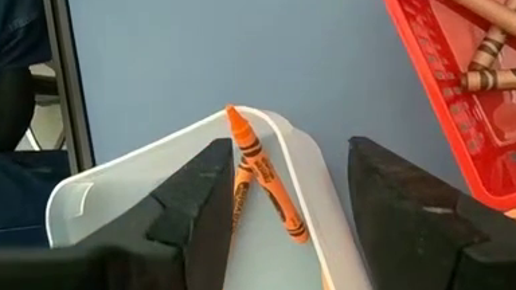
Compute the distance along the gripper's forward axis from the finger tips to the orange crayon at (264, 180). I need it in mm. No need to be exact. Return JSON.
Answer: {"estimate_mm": 64}
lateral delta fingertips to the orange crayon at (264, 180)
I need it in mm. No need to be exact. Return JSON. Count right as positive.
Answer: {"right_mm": -6}
